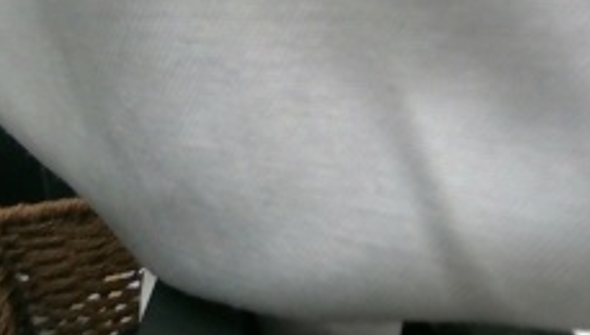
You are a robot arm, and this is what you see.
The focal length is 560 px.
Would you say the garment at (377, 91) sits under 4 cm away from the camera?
Nope.
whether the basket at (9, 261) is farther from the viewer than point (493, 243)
Yep.
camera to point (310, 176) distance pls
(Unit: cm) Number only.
5.6
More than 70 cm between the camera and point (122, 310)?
Nope.
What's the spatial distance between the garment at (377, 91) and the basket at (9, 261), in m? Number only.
0.325
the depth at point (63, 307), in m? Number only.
0.339
